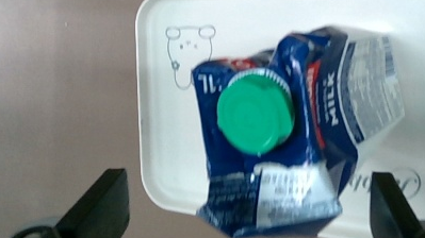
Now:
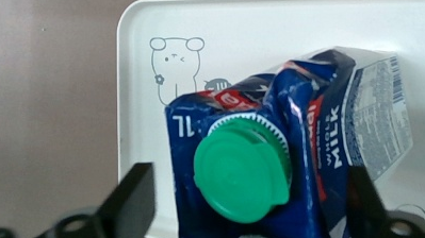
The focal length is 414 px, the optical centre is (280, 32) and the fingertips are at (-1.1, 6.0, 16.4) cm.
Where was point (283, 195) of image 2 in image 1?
[288, 128]
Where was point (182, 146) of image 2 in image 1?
[206, 101]
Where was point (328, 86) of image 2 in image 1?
[324, 53]
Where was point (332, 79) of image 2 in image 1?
[327, 46]
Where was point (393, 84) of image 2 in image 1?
[385, 60]
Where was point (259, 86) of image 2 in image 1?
[266, 58]
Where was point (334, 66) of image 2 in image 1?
[328, 36]
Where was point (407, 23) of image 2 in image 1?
[397, 6]
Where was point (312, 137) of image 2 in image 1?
[312, 96]
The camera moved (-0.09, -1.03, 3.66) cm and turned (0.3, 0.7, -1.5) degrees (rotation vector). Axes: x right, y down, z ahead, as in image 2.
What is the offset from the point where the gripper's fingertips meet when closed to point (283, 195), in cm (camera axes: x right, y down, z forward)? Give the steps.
In image 1: (288, 128)
Lens distortion: small
Corrected for the turn = (288, 128) rotated by (-0.3, -0.7, 1.5) degrees = (280, 130)
Shift in y = 130 - 195 = -65 px
Pixels from centre = 130 - 32 = 98 px
Depth = (focal length * move down - pixels from centre * move ahead) / shift = (414 * (-1.03) - 98 * 3.66) / (-65) = (-426.42 - 358.68) / (-65) = -785.1 / (-65) = 12.1 cm
Right of the camera = (x - centre x) * depth / focal length = (283 - 280) * 12.1 / 414 = 0.1 cm
Down from the camera = (y - centre y) * depth / focal length = (195 - 32) * 12.1 / 414 = 4.8 cm
From the fingertips = (right, down, depth) - fingertips = (0.1, 4.8, 12.1) - (-1.1, 6.0, 16.4) = (1.2, -1.2, -4.3) cm
Is that point where the fingertips would close? maybe
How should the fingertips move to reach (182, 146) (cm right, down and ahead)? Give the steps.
In image 1: (206, 101)
Lens distortion: small
Corrected for the turn = (206, 101) rotated by (-0.3, -0.7, 1.5) degrees = (199, 101)
Shift in y = 101 - 146 = -45 px
Pixels from centre = 101 - 32 = 69 px
Depth = (focal length * move down - pixels from centre * move ahead) / shift = (414 * (-1.03) - 69 * 3.66) / (-45) = (-426.42 - 252.54) / (-45) = -678.96 / (-45) = 15.1 cm
Right of the camera = (x - centre x) * depth / focal length = (182 - 280) * 15.1 / 414 = -3.6 cm
Down from the camera = (y - centre y) * depth / focal length = (146 - 32) * 15.1 / 414 = 4.2 cm
From the fingertips = (right, down, depth) - fingertips = (-3.6, 4.2, 15.1) - (-1.1, 6.0, 16.4) = (-2.5, -1.8, -1.3) cm
Is that point where the fingertips would close? no
